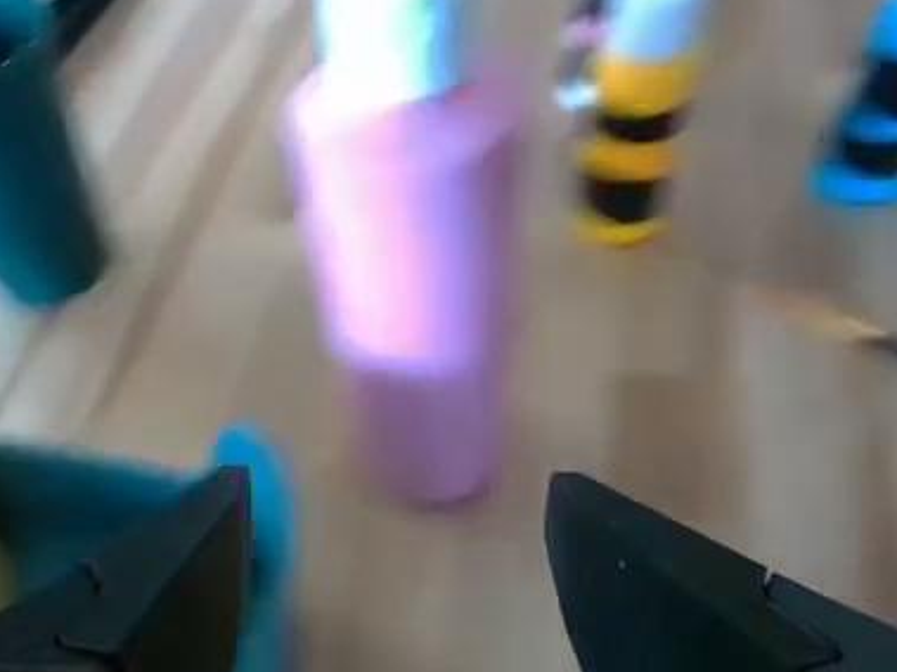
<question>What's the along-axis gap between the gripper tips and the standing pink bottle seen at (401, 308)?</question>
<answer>7.4 cm</answer>
